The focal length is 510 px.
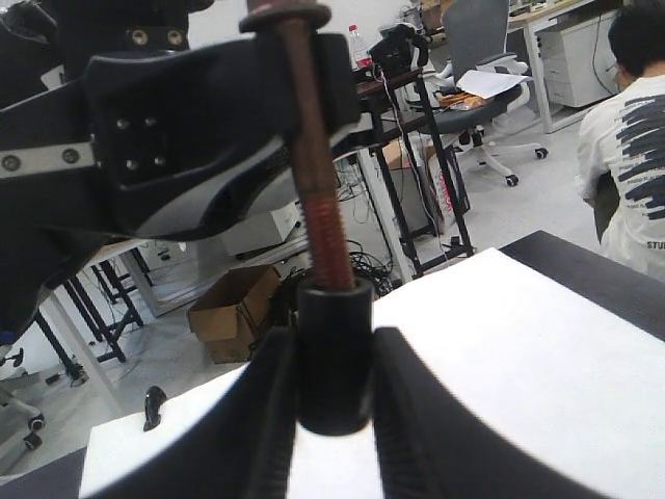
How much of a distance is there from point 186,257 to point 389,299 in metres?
3.02

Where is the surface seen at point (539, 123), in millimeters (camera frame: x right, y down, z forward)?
(1382, -689, 3436)

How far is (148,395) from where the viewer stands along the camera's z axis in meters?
0.68

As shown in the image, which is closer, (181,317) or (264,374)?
(264,374)

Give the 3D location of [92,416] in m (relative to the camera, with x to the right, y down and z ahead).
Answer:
(-0.999, 0.790, 2.136)

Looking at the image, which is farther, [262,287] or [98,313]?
[98,313]

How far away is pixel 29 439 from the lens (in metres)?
2.07

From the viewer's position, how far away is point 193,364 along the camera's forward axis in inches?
88.10

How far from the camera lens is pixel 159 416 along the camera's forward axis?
645mm

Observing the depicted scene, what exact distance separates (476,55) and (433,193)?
1031mm

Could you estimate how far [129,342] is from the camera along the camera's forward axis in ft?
8.80

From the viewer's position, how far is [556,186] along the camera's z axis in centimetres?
255.5

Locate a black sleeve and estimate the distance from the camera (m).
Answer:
[335, 313], 0.110 m

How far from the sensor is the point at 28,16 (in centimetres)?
17.7

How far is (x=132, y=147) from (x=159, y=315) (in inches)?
114.72

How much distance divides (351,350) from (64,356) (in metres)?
2.83

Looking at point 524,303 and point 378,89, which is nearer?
point 524,303

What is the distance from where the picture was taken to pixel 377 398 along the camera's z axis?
0.10 metres
